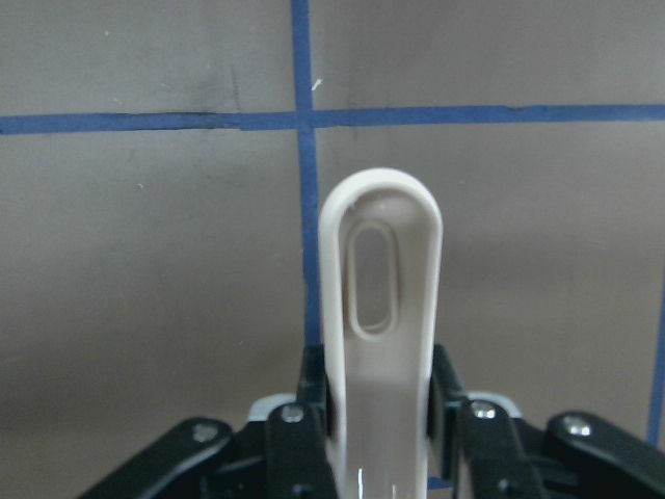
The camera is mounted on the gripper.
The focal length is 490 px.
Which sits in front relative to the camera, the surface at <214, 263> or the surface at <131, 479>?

surface at <131, 479>

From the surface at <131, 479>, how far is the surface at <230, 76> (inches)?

9.2

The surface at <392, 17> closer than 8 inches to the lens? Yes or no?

no

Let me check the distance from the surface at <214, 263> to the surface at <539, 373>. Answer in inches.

8.8

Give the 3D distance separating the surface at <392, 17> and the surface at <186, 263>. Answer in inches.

7.3

